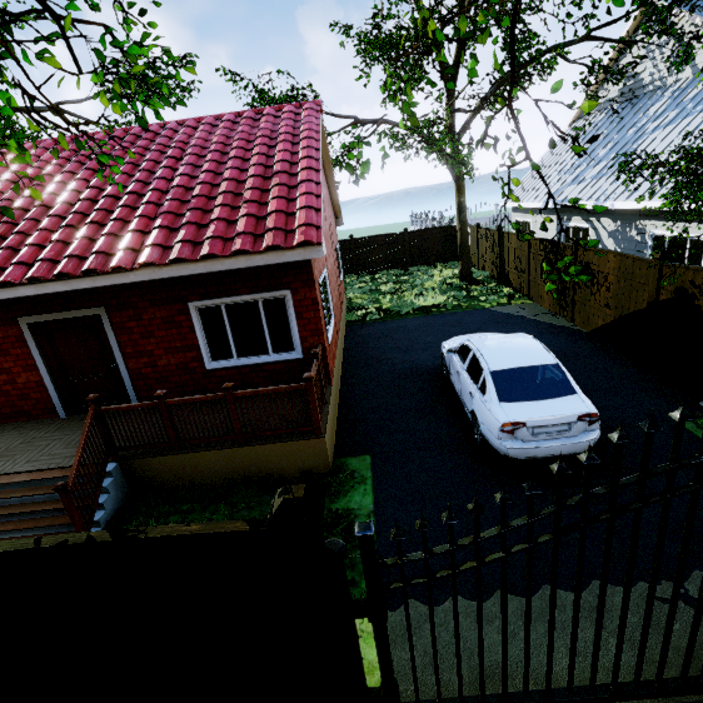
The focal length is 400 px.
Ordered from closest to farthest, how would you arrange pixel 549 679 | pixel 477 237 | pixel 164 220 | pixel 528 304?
pixel 549 679, pixel 164 220, pixel 528 304, pixel 477 237

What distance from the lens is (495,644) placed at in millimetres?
4023

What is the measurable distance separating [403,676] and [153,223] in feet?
26.8

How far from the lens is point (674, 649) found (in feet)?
12.3

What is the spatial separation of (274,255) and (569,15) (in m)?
12.4

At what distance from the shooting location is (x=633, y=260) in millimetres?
9000

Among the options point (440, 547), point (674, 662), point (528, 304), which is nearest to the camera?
point (440, 547)

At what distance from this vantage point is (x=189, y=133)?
10436 millimetres

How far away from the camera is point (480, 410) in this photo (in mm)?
6548

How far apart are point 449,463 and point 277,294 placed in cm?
442

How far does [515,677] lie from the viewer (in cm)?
375

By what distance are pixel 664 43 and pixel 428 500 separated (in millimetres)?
17349

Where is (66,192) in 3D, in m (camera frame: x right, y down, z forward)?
(-6.26, -3.52, 8.97)

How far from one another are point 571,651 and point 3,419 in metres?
10.9

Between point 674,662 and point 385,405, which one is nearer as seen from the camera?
point 674,662

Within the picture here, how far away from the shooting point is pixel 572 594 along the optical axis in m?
4.36

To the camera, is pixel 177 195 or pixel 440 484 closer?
pixel 440 484

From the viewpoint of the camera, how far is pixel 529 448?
19.4 feet

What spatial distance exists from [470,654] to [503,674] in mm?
711

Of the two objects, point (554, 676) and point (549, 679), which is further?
point (554, 676)

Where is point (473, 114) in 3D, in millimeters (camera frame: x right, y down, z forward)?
(4890, -9451, 15821)

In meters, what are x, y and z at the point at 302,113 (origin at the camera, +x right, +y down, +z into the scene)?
(-1.28, -6.27, 10.55)

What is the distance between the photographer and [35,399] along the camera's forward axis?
28.4ft
